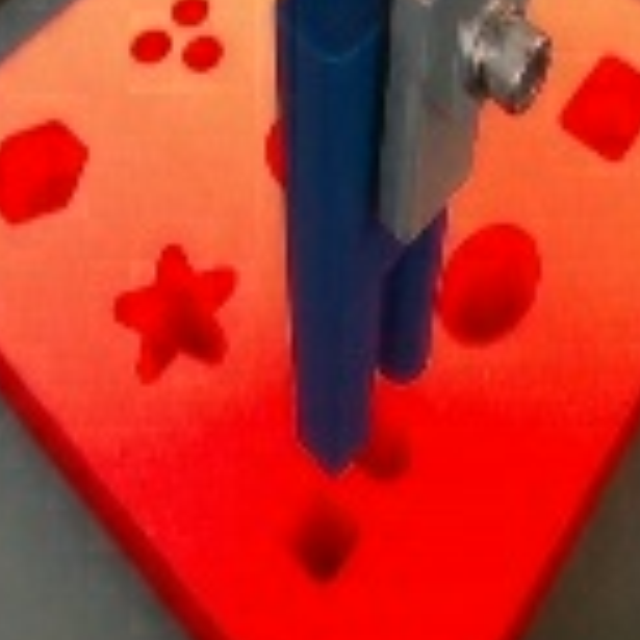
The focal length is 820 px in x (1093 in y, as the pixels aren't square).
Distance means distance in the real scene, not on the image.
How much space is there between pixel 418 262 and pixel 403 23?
0.063 metres

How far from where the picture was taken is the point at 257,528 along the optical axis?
0.213 m

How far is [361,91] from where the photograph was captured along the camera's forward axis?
12.2 cm

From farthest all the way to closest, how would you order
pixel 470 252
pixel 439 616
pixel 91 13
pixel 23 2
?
1. pixel 23 2
2. pixel 91 13
3. pixel 470 252
4. pixel 439 616

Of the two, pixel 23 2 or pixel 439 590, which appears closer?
pixel 439 590

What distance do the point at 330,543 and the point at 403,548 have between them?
0.025 meters

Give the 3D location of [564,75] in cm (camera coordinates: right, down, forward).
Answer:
(8.6, -6.5, 28.5)

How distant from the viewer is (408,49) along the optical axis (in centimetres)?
11.7

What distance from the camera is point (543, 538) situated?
20.9cm

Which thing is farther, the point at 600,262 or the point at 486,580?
the point at 600,262

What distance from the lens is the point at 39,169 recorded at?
29.1cm

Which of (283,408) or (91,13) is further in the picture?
(91,13)

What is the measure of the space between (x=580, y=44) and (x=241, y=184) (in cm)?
12.8

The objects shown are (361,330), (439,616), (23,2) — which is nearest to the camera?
(361,330)

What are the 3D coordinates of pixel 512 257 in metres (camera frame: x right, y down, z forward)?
(0.061, -0.015, 0.259)

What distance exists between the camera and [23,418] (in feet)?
0.925

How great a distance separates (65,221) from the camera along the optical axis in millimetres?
263

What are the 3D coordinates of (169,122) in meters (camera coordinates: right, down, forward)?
(-0.052, -0.051, 0.281)

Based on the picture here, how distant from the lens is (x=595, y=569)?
25.6 centimetres

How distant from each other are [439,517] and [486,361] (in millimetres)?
40

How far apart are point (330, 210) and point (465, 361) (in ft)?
0.355

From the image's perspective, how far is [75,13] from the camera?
30.9 cm

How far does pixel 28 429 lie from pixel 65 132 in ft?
0.259
